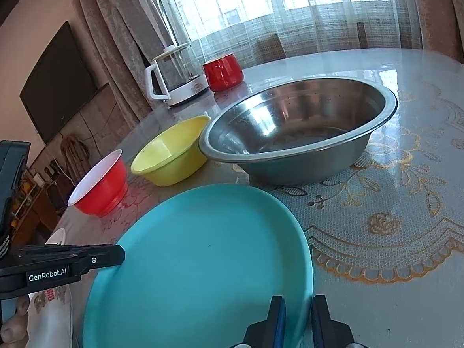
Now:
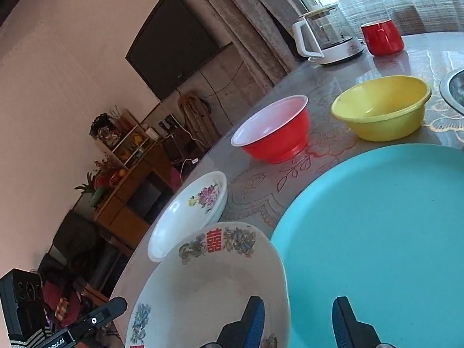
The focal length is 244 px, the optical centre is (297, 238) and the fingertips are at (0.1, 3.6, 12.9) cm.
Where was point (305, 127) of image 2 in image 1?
[121, 179]
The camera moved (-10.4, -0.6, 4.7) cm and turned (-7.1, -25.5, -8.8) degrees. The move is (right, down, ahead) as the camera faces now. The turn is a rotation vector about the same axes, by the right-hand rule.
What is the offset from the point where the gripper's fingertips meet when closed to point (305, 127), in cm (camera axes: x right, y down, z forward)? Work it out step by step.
Same point in image 1: (121, 179)
Lens distortion: too large to triangulate
Depth by eye ≈ 28.2 cm
Right of the camera ≈ 1.0 cm
Down from the camera ≈ -13.9 cm
Offset = (right, down, depth) − fingertips = (1.0, -13.9, 28.2) − (0.1, 3.6, 12.9) = (0.9, -17.5, 15.3) cm
If I closed now, would that point be between the fingertips? no
